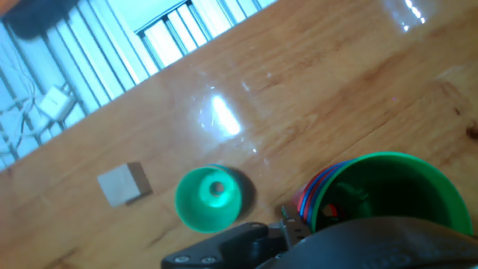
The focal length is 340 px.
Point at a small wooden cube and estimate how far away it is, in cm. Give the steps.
Pixel: (125, 186)
Endpoints: (104, 193), (145, 174)
Size in pixels = √((145 − 104)² + (193 − 174)²) = 45 px
True size ≈ 6.3 cm
Distance = focal length × true size / size in pixels = 340 × 6.3 / 45 = 47.6 cm
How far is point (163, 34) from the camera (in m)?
0.539
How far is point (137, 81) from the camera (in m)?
0.540
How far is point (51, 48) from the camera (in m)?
0.547
